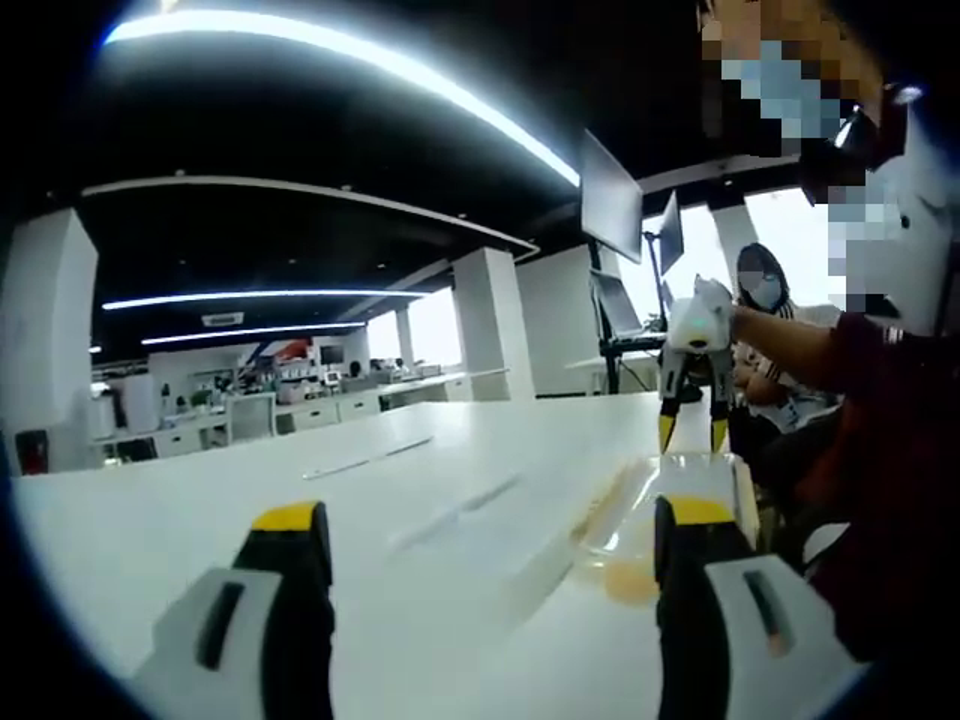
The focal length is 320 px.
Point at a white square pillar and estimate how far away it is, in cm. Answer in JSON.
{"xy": [485, 276], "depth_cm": 484.8}
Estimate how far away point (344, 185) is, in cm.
240.0
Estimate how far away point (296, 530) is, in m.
0.075
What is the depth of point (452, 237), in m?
4.560
